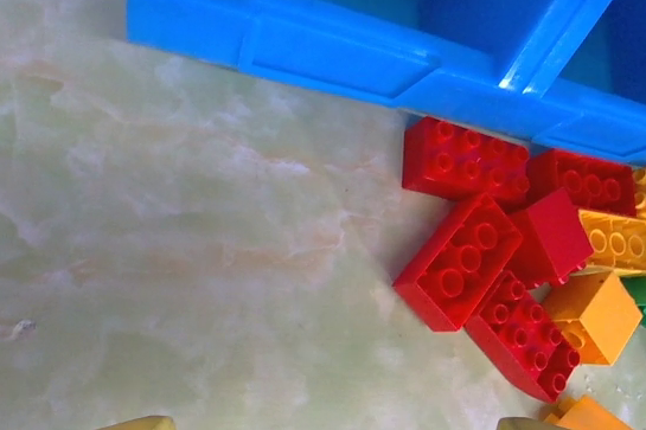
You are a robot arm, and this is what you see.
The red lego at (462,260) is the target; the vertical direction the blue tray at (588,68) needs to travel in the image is down.
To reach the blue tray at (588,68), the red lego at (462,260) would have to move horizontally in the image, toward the right.
